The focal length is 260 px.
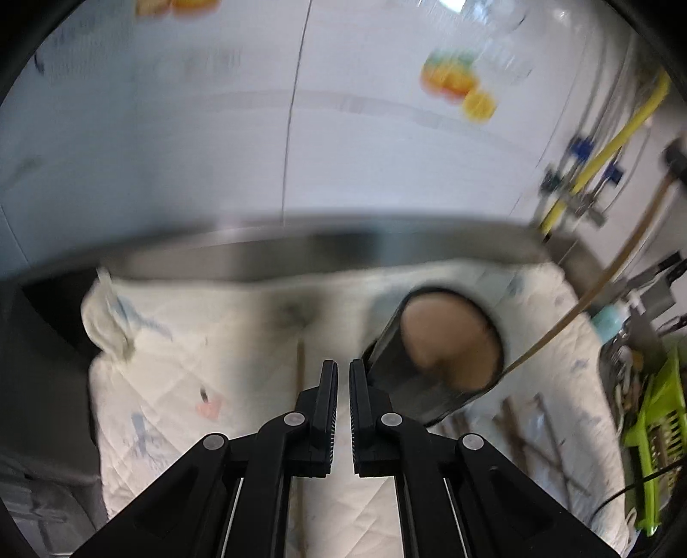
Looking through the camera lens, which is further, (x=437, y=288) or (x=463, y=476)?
(x=437, y=288)

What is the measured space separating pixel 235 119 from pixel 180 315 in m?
0.202

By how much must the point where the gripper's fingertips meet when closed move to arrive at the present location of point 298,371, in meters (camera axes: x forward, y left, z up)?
(0.142, 0.049, -0.043)

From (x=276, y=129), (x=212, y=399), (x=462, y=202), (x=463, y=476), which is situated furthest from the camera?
(x=462, y=202)

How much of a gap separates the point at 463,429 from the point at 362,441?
0.249 m

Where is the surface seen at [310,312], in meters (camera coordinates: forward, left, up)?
(0.309, 0.039, -0.017)

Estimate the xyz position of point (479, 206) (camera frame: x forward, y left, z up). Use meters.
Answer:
(0.306, -0.181, 0.122)

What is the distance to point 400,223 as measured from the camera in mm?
280

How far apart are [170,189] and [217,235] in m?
0.065

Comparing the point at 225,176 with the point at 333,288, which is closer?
the point at 225,176

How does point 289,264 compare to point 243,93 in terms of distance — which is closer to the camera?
point 243,93

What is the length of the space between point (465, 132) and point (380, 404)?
265 mm

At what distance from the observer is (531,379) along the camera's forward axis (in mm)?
312

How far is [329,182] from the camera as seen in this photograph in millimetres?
230

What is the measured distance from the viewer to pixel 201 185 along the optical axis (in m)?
0.189

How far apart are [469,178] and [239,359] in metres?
0.333

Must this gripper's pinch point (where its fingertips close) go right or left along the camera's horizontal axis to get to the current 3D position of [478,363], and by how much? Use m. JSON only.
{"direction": "right", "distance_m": 0.123}

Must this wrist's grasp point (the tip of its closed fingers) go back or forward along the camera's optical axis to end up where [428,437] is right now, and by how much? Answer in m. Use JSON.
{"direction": "back", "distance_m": 0.060}

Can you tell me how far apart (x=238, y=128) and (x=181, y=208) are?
9.1cm

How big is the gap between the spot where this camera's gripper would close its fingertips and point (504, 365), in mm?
152

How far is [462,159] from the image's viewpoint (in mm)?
239

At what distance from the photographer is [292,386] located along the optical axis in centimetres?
26.1

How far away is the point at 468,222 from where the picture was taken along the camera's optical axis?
31.7 centimetres

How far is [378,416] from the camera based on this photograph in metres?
0.084

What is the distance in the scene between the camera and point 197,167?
175 millimetres

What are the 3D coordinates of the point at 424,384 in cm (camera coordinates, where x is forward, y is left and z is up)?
(18.7, -6.1, -6.6)

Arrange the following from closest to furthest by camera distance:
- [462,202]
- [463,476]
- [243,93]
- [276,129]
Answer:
[463,476] < [243,93] < [276,129] < [462,202]
